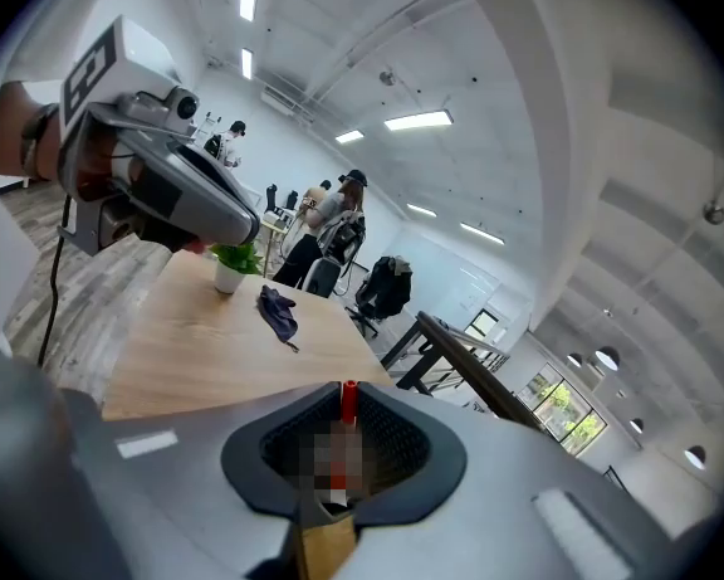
Which has the lower depth value, the surface at 328,135 or the red pen at 350,401?

red pen at 350,401

Determine whether the surface at 458,135 or the surface at 518,286 is closer to the camera.

surface at 458,135

What's the distance from my viewpoint to the surface at 407,141 (m)? Digits only.

3.41

Find the depth of the surface at 400,412. Use m. Digits only.

0.07

Estimate how far from the lens the surface at 503,286 is. Use m. Digits only.

3.93

